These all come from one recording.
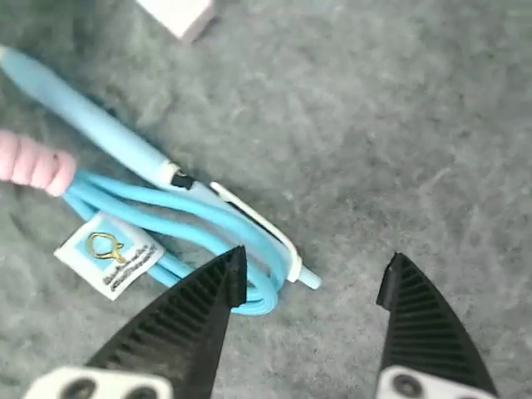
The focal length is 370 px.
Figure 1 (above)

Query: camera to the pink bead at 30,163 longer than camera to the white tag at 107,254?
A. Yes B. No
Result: B. No
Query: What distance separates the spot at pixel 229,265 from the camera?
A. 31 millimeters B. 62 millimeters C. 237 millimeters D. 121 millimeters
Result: D. 121 millimeters
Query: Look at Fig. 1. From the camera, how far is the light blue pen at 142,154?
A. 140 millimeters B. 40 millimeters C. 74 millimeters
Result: A. 140 millimeters
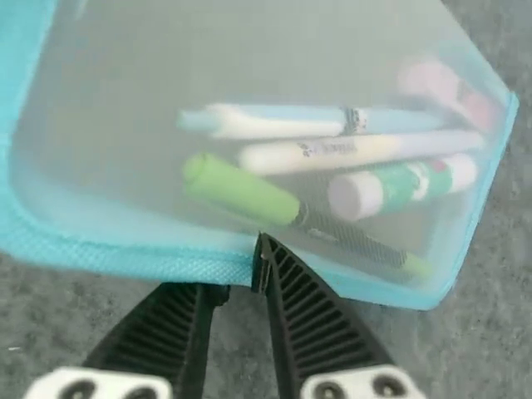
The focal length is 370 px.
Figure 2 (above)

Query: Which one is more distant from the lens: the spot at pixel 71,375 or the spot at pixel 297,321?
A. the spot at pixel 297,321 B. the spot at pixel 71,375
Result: A. the spot at pixel 297,321
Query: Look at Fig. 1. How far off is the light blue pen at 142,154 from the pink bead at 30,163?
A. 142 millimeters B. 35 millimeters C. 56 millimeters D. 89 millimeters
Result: B. 35 millimeters
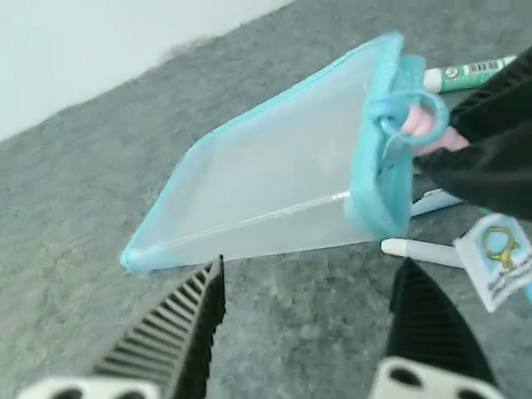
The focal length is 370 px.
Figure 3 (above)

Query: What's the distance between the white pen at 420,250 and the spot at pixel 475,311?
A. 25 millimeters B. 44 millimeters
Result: B. 44 millimeters
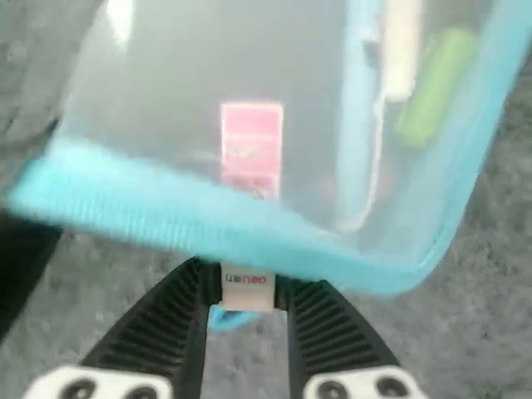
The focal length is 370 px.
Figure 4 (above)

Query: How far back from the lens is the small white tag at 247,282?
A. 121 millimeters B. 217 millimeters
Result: A. 121 millimeters
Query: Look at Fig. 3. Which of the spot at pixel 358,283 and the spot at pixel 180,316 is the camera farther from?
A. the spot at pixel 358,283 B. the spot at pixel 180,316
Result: A. the spot at pixel 358,283
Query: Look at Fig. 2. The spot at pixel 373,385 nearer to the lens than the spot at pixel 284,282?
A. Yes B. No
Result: A. Yes
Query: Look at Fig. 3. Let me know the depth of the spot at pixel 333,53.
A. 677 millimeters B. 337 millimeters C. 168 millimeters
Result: B. 337 millimeters
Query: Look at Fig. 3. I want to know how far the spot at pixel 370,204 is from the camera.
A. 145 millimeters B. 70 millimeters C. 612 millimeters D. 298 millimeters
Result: A. 145 millimeters
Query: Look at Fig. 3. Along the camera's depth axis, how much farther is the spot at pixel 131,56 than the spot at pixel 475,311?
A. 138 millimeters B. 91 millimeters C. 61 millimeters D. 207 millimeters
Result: D. 207 millimeters
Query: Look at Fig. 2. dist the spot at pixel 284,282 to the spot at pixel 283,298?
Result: 6 millimeters
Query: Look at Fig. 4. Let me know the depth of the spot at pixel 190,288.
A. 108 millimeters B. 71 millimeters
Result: A. 108 millimeters
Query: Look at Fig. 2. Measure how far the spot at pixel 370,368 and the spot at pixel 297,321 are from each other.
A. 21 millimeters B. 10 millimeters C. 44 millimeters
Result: A. 21 millimeters
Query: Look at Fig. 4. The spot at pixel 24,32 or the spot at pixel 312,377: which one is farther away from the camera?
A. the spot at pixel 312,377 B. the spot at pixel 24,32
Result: B. the spot at pixel 24,32
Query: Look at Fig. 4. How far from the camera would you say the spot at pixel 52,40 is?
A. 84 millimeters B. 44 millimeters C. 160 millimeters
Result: C. 160 millimeters
